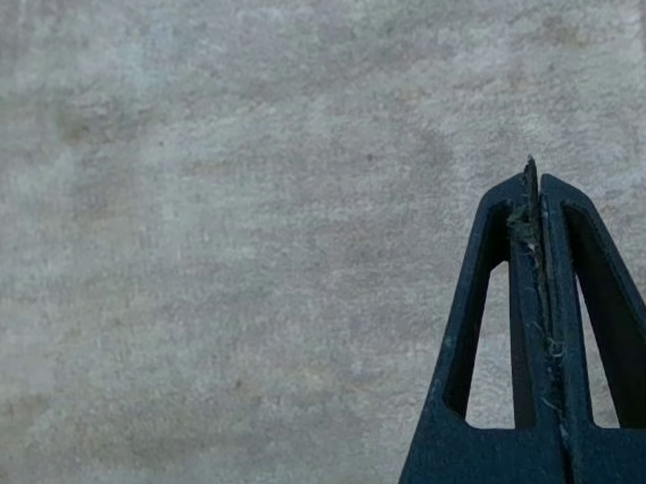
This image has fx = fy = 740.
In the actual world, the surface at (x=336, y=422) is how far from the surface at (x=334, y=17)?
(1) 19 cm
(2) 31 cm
2
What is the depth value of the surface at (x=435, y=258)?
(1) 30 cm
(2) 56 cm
2
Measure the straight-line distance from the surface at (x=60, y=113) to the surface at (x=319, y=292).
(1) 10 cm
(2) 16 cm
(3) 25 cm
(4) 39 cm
3
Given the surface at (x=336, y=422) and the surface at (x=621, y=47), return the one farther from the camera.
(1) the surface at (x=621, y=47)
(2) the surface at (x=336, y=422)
2
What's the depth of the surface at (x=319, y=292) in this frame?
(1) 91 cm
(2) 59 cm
2
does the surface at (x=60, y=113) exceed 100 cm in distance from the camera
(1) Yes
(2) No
2
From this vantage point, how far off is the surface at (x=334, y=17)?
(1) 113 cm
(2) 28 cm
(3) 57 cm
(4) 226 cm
3
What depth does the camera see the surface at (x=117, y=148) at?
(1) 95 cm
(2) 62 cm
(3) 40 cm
2
